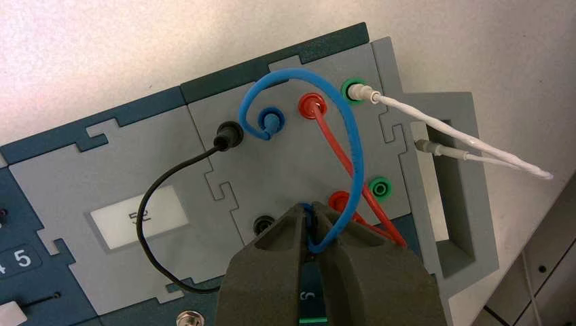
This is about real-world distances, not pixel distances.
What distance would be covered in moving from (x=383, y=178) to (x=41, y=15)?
10.37 inches

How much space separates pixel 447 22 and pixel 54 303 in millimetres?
337

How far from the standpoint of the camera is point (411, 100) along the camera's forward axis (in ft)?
0.517

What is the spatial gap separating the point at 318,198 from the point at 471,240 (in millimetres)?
104

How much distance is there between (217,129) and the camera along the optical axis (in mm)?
154

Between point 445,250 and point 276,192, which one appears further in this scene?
point 445,250

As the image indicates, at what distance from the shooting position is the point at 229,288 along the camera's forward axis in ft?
0.232

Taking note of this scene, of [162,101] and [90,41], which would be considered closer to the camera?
[162,101]

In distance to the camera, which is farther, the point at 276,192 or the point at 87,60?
the point at 87,60

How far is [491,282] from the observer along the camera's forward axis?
296 mm

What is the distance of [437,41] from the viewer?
23.6 centimetres

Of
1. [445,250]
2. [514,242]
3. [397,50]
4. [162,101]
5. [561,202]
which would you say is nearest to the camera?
[162,101]

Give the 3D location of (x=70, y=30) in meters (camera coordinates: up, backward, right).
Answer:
(0.100, -0.215, -0.160)

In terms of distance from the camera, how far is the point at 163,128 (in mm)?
152

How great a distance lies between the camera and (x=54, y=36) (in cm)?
21.5

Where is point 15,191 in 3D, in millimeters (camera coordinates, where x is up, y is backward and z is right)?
(-14, -155, -145)

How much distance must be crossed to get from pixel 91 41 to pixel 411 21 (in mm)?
246

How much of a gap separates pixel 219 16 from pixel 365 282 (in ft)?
0.709

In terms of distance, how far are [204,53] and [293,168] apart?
12.8cm

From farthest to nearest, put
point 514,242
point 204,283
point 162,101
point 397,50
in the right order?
point 514,242 → point 397,50 → point 204,283 → point 162,101

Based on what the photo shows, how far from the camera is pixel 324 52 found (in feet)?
0.487

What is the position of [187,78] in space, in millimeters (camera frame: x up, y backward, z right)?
(68, -229, -78)

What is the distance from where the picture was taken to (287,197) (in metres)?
0.166
